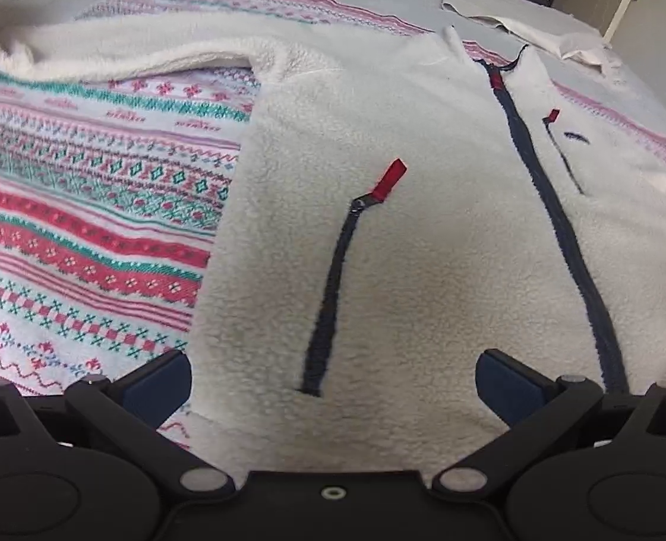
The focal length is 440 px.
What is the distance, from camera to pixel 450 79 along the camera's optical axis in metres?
0.47

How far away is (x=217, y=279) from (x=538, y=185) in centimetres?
31.3

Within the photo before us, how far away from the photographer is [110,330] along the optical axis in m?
0.19

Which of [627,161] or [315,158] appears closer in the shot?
[315,158]

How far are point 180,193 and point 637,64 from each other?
222.6cm

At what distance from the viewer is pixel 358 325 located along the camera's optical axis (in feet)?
0.70

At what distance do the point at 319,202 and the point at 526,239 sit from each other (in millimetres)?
160

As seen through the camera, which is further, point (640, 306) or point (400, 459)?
point (640, 306)

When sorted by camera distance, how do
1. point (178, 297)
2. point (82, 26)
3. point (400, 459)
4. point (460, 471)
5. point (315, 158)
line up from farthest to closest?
point (82, 26) → point (315, 158) → point (178, 297) → point (400, 459) → point (460, 471)

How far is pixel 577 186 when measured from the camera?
405 mm

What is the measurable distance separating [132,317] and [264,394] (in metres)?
0.08

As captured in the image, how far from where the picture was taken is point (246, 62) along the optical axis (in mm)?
365

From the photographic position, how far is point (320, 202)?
264 mm

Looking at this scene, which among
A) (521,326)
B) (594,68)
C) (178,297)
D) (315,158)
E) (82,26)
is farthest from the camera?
(594,68)

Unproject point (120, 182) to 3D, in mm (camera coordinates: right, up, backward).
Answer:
(-139, 56, -259)

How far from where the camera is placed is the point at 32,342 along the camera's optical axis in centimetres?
17.2

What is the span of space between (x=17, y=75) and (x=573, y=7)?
9.126ft

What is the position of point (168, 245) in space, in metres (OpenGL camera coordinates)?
(-0.093, 0.014, -0.237)

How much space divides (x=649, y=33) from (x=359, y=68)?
201.8 cm

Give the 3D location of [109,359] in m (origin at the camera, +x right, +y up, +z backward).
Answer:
(-0.103, -0.042, -0.182)

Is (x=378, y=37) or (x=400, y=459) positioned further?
(x=378, y=37)

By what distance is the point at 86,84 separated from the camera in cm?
32.2

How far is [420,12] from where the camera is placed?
0.71 m
